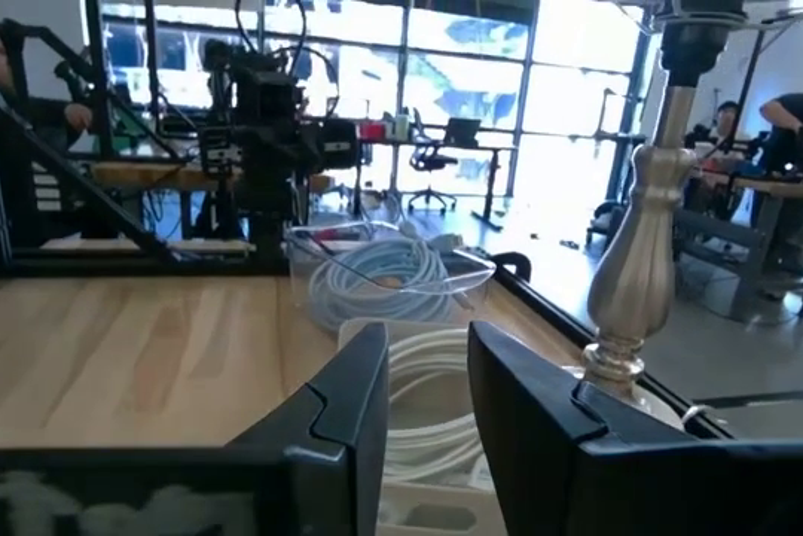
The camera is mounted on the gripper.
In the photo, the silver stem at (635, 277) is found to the right of the gripper.
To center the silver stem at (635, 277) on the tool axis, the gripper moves 164 mm to the right and 76 mm down.
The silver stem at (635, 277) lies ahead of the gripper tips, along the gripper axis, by 230 mm.
